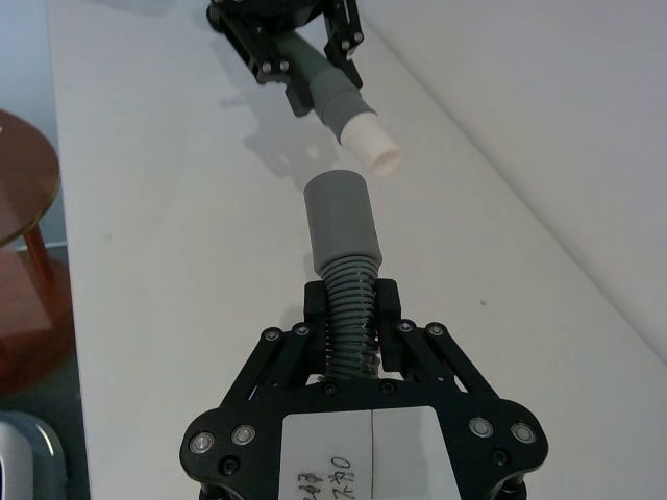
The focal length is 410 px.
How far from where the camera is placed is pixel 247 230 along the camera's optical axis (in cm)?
36.3

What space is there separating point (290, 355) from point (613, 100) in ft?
1.276

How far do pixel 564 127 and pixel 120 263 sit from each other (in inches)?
17.08

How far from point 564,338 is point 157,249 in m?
0.353

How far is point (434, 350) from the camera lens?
14.3cm

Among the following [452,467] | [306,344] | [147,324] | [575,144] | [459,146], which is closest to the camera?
[452,467]

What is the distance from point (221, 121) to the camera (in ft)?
1.470

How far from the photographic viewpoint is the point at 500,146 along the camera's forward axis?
1.586ft

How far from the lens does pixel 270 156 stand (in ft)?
1.404

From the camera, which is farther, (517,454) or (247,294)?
(247,294)

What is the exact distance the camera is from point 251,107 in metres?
0.474

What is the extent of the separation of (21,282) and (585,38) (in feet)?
4.011

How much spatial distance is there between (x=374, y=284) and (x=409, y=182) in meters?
0.298

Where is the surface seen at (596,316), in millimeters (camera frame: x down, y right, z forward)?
(61, 240, 374)

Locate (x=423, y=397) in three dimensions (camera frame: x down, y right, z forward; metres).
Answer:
(0.041, 0.025, 0.114)

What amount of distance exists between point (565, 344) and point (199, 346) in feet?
0.985

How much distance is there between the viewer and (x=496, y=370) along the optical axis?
322mm

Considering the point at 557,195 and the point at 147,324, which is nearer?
the point at 147,324

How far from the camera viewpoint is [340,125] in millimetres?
213

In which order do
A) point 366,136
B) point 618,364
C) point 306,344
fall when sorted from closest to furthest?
1. point 306,344
2. point 366,136
3. point 618,364

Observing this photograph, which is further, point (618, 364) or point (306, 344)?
point (618, 364)

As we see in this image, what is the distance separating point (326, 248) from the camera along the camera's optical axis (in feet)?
0.550

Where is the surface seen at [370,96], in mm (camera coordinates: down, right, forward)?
(-201, 45, 533)
